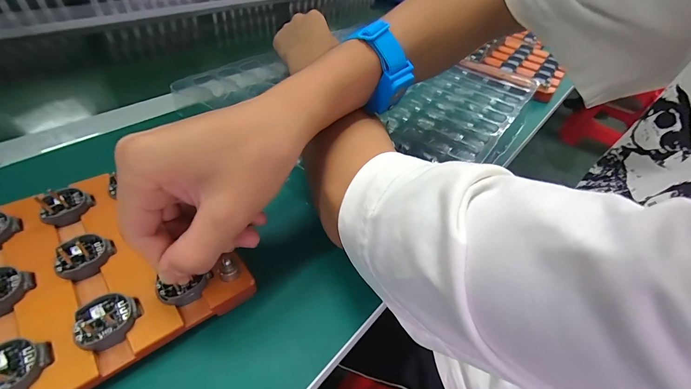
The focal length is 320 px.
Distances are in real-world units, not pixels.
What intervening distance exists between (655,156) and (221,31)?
1.21 metres

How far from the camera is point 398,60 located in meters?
0.21

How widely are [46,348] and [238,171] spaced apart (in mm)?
132

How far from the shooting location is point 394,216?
0.15 meters

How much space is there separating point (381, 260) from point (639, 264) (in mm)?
96

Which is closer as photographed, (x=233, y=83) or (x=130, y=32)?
(x=233, y=83)

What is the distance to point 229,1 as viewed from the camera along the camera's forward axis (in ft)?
2.17

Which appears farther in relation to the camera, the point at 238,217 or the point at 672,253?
the point at 238,217

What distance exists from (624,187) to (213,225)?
288 millimetres

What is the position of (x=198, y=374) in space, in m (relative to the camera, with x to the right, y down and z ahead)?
(-0.081, 0.099, 0.176)

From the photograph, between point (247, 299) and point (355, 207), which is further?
point (247, 299)

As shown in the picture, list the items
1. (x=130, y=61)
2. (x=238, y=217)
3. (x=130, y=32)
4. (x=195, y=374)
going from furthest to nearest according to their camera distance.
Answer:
(x=130, y=61)
(x=130, y=32)
(x=195, y=374)
(x=238, y=217)

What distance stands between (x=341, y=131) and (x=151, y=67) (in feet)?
3.72

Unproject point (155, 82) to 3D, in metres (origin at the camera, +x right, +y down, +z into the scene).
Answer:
(-0.692, -0.406, 1.165)

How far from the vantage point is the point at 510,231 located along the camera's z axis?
0.11 metres

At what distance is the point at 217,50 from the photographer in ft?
3.95

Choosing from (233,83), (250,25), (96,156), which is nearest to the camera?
(96,156)

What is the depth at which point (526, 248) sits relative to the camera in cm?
10.5

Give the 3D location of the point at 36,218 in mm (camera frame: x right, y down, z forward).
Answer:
(-203, 16, 211)

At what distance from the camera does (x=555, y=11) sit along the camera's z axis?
24.4 cm

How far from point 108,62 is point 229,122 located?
3.434 ft

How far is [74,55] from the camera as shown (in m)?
0.84

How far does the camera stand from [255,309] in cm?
20.2
